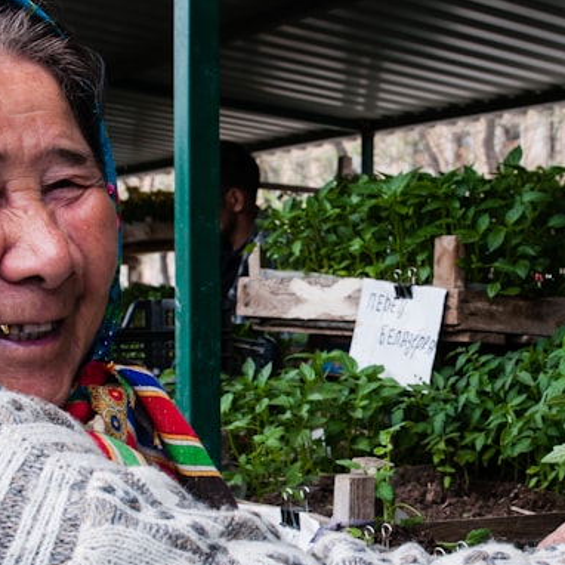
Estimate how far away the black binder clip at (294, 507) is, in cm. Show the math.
Endpoints: (300, 485), (291, 528)
Real size ≈ 9.0 cm
Size in pixels = √((300 - 291)² + (528 - 485)²) = 44 px
Focal length ≈ 990 px
Depth = focal length · real size / size in pixels = 990 · 9.0 / 44 = 202.5 cm
